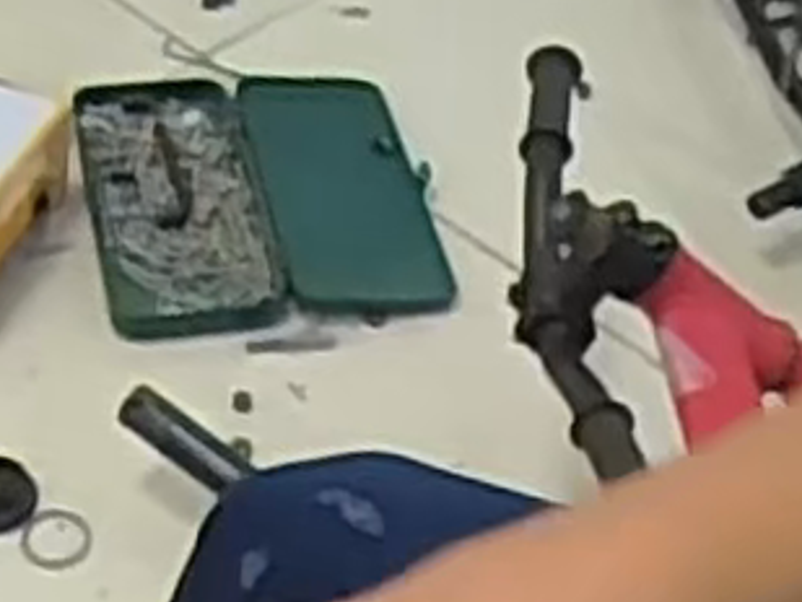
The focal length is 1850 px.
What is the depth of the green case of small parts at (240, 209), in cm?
134.8
